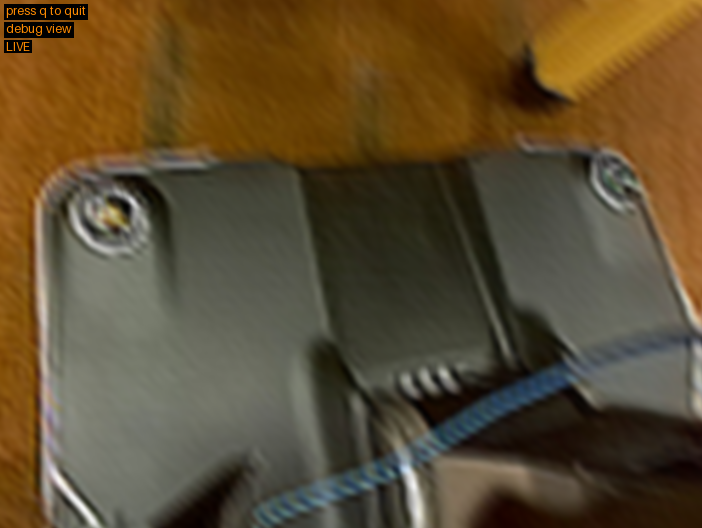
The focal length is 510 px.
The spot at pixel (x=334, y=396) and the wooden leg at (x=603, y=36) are 27.9 inches apart.
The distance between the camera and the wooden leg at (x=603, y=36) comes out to 30.7 inches.
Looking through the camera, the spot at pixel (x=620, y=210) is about 23.4 inches away.
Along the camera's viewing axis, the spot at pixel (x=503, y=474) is 11.2 inches out.
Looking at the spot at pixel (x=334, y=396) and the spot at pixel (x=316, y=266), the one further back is the spot at pixel (x=316, y=266).
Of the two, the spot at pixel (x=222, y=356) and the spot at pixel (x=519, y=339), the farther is the spot at pixel (x=519, y=339).
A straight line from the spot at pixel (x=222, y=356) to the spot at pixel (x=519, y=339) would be 11.2 inches long.
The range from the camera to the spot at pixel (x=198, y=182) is 18.0 inches.
